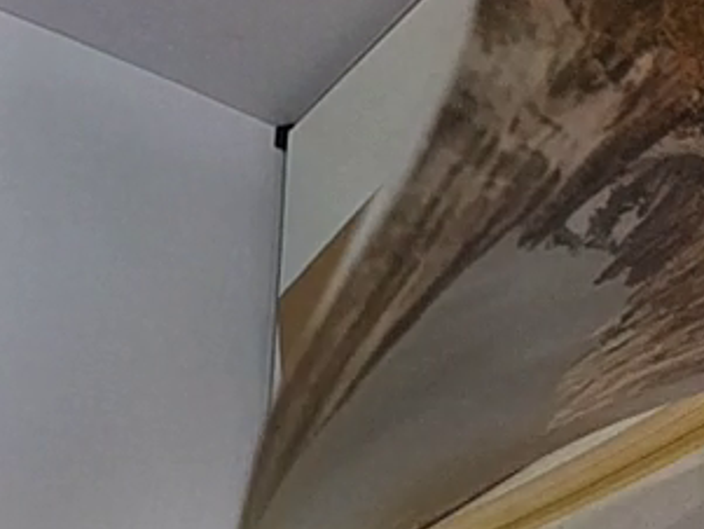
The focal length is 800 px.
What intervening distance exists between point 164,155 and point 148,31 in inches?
5.49

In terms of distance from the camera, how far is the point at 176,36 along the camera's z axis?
82.8 cm

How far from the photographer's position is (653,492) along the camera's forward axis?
374 millimetres

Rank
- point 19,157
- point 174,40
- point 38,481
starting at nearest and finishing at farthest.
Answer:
point 38,481 → point 19,157 → point 174,40

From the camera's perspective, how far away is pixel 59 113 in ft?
2.527

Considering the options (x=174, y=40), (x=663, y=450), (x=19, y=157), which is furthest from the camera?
(x=174, y=40)

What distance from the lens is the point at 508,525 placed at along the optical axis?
44.7 cm

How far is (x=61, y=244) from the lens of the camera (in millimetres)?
707

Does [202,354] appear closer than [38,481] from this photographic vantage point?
No

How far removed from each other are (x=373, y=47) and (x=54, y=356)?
43.1cm

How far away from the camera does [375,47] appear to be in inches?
30.75

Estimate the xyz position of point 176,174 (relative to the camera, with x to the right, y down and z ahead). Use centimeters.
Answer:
(-18.5, -9.6, 82.8)

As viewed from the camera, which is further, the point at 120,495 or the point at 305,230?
the point at 305,230

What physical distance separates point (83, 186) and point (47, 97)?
0.363ft

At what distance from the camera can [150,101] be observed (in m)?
0.854

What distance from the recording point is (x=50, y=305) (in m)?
0.674

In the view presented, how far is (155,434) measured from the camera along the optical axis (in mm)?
681

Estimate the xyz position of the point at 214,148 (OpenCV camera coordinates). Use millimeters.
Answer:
(-153, -130, 876)

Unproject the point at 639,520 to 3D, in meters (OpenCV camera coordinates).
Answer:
(0.148, 0.127, 0.374)

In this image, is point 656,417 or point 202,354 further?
point 202,354

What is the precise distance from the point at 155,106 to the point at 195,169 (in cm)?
8.7

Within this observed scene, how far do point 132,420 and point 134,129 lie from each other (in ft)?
1.055

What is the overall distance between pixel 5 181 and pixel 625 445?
0.585 metres
